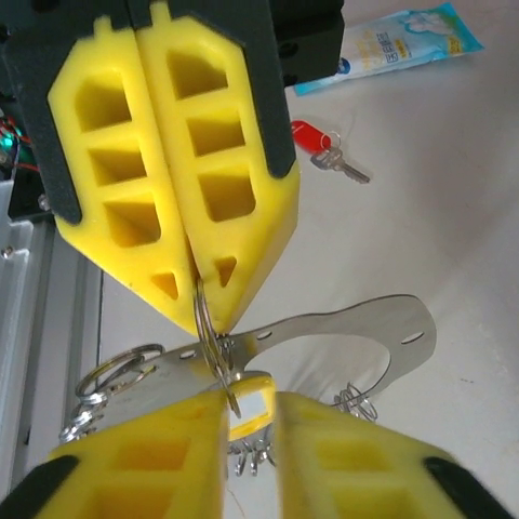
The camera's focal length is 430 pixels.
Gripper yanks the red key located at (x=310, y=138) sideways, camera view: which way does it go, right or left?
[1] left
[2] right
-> [1] left
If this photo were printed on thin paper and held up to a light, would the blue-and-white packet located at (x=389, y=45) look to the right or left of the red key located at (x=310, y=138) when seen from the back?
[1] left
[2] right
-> [1] left
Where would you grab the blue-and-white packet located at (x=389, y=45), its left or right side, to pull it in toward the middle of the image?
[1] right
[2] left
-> [2] left
